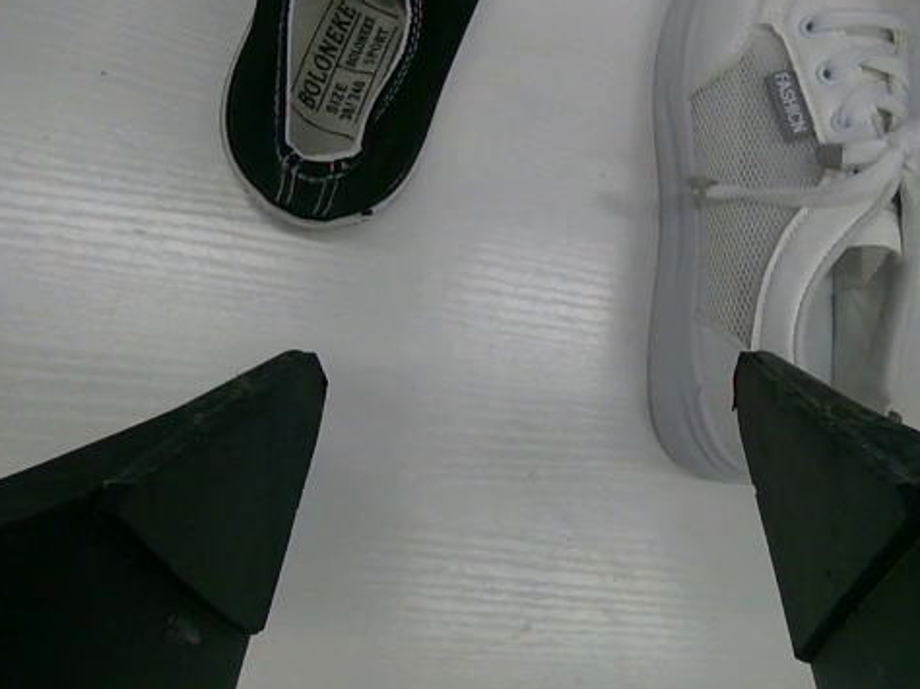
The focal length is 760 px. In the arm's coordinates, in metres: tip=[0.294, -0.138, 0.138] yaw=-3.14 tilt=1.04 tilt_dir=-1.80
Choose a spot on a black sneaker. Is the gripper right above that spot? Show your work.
Black sneaker: pixel (377, 20)
Where the gripper would land: (407, 365)
Gap right in the picture ≈ -0.016 m
Gap up in the picture ≈ 0.117 m
Picture right, in the arm's axes = (cos(yaw), sin(yaw)) = (cos(-3.14), sin(-3.14)) = (-1.000, -0.002)
Picture up, in the arm's axes = (-sin(yaw), cos(yaw)) = (0.002, -1.000)
Move = gap right × picture right + gap up × picture up = -0.016 × (-1.000, -0.002) + 0.117 × (0.002, -1.000) = (0.016, -0.117) m
Goal = tip + move = (0.294, -0.138) + (0.016, -0.117) = (0.310, -0.255) m
Length of the move = √(0.016² + (-0.117)²) = 0.118 m
Lined up (within 0.02 m)? 0.118 ≥ 0.02, so no
